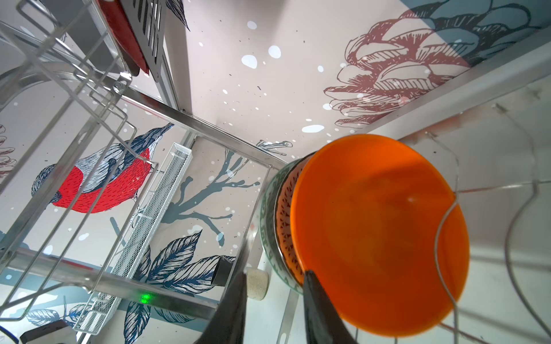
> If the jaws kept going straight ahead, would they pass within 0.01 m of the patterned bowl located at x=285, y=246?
No
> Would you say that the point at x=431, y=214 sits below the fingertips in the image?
No.
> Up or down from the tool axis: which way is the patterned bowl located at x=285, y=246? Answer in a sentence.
In the end effector's frame, the vertical direction toward the patterned bowl located at x=285, y=246 is down.
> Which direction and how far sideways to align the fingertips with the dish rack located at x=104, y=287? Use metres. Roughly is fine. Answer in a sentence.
The left-right offset of the dish rack located at x=104, y=287 with respect to the end effector is 0.14 m left.
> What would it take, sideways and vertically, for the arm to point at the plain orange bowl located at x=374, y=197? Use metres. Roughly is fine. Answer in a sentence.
For the TCP to aim directly at the plain orange bowl located at x=374, y=197, the required in-plane correction is 0.08 m right and 0.00 m up.
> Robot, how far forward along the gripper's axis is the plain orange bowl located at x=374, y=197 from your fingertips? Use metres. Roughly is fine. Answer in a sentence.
Looking down the gripper's axis, the fingertips are behind the plain orange bowl located at x=374, y=197 by 0.06 m.
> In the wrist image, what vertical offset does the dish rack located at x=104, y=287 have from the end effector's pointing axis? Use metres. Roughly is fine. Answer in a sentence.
In the end effector frame, the vertical misalignment between the approach axis and the dish rack located at x=104, y=287 is 0.07 m down.
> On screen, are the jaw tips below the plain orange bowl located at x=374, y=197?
Yes.
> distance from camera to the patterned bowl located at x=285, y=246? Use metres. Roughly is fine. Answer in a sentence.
As far as I can tell, the patterned bowl located at x=285, y=246 is 0.14 m from the camera.
